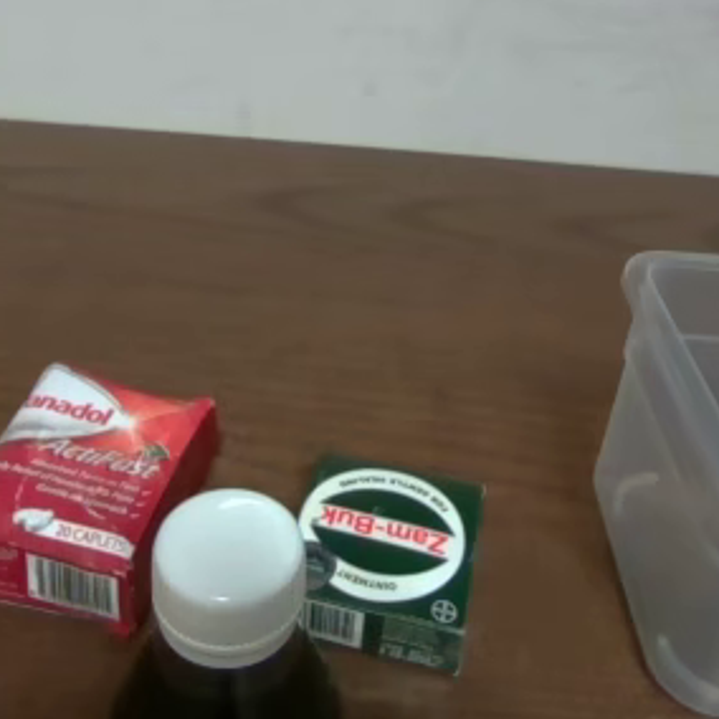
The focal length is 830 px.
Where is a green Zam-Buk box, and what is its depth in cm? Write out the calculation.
Pixel: (391, 520)
Edges: (368, 652), (406, 471)
Size in pixels = sqrt((406 - 368)**2 + (652 - 471)**2) = 185 px
True size ~ 6.3 cm
Depth = focal length * true size / size in pixels = 830 * 6.3 / 185 = 28.3 cm
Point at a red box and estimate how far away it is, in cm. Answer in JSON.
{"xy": [41, 532], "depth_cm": 25.3}
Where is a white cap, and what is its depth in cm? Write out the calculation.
Pixel: (226, 553)
Edges: (229, 489), (229, 667)
Size in pixels = 667 - 489 = 178 px
True size ~ 3.4 cm
Depth = focal length * true size / size in pixels = 830 * 3.4 / 178 = 15.9 cm
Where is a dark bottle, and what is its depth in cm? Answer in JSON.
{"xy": [226, 697], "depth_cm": 16.4}
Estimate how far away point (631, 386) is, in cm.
29.6
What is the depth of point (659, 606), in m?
0.274
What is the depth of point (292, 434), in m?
0.350
